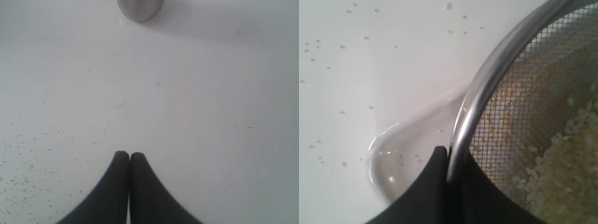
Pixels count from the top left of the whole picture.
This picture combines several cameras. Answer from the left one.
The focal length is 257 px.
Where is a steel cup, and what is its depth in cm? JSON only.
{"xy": [140, 5], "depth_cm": 37.5}
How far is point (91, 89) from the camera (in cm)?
37.4
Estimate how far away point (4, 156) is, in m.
0.341
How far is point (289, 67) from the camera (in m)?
0.394
